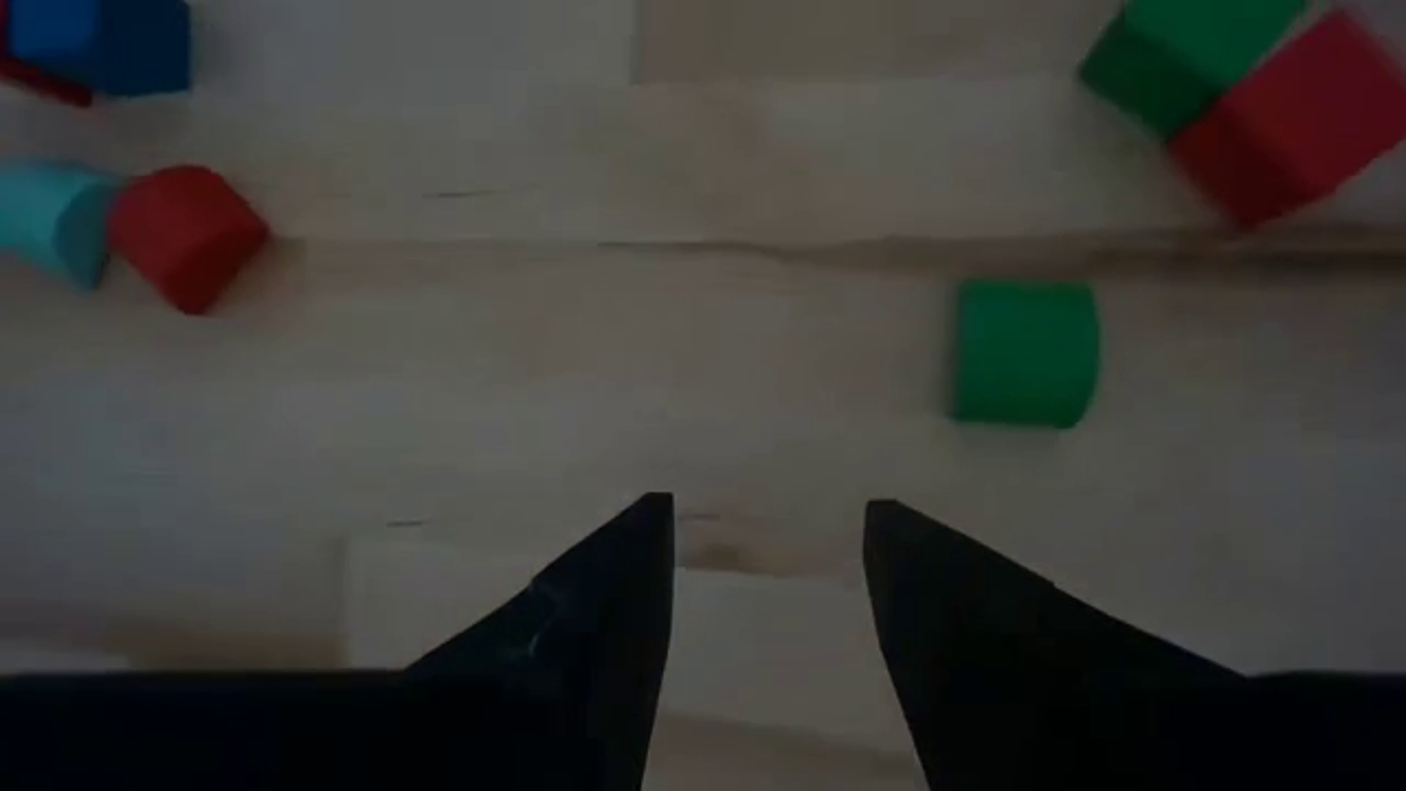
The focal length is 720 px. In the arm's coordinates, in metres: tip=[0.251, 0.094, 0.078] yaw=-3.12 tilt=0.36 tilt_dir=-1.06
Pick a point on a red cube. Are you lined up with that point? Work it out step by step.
Red cube: at (1306, 121)
Where the gripper would land: (805, 452)
Offset right in the image ≈ 0.107 m
Offset up in the image ≈ 0.076 m
Image right, in the arm's axes = (cos(yaw), sin(yaw)) = (cos(-3.12), sin(-3.12)) = (-1.000, -0.022)
Image up, in the arm's axes = (-sin(yaw), cos(yaw)) = (0.022, -1.000)
Move = offset right × image right + offset up × image up = 0.107 × (-1.000, -0.022) + 0.076 × (0.022, -1.000) = (-0.105, -0.078) m
New position = tip + move = (0.251, 0.094) + (-0.105, -0.078) = (0.146, 0.016) m
Distance to move = √((-0.105)² + (-0.078)²) = 0.131 m
Lined up (within 0.02 m)? 0.131 ≥ 0.02, so no
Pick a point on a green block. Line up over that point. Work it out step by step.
Green block: at (1178, 47)
Where the gripper would land: (805, 452)
Offset right in the image ≈ 0.082 m
Offset up in the image ≈ 0.094 m
Image right, in the arm's axes = (cos(yaw), sin(yaw)) = (cos(-3.12), sin(-3.12)) = (-1.000, -0.022)
Image up, in the arm's axes = (-sin(yaw), cos(yaw)) = (0.022, -1.000)
Move = offset right × image right + offset up × image up = 0.082 × (-1.000, -0.022) + 0.094 × (0.022, -1.000) = (-0.080, -0.096) m
New position = tip + move = (0.251, 0.094) + (-0.080, -0.096) = (0.171, -0.002) m
Distance to move = √((-0.080)² + (-0.096)²) = 0.125 m
Already lined up (within 0.02 m)? 0.125 ≥ 0.02, so no
